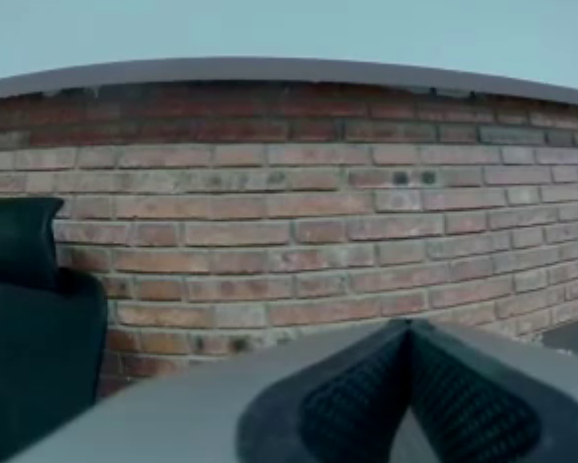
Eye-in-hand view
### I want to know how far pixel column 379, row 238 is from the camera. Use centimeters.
Around 66.2 centimeters.

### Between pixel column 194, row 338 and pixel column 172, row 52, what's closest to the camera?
Pixel column 172, row 52, by the look of it.

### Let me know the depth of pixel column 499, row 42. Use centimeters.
Looks like 49.4 centimeters.

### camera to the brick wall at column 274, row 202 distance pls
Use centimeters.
That's 68.6 centimeters.

